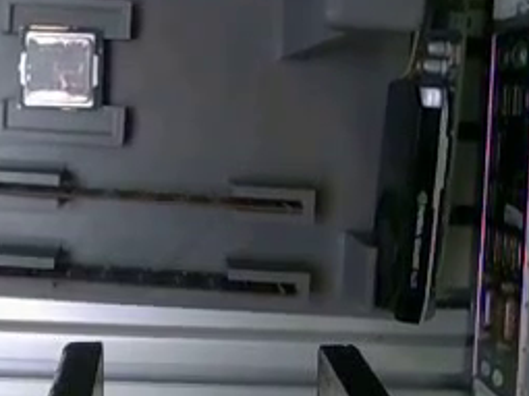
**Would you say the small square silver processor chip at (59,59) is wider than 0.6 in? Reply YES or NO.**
YES

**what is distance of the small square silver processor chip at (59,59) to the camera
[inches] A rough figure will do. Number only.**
14

